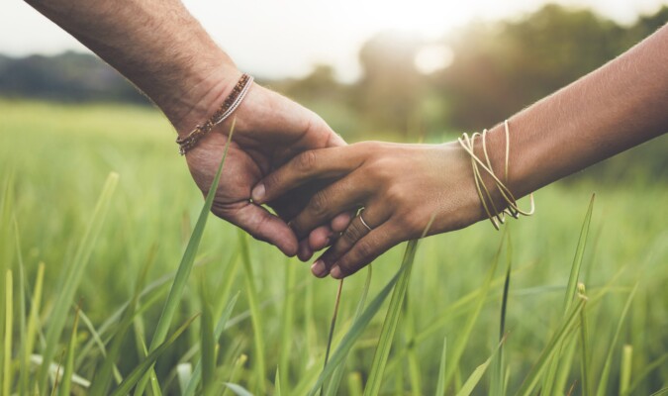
the brown beaded bracelet near (218,115) camera range:
60.2 centimetres
approx. length of the brown beaded bracelet near (218,115):
7.0 centimetres
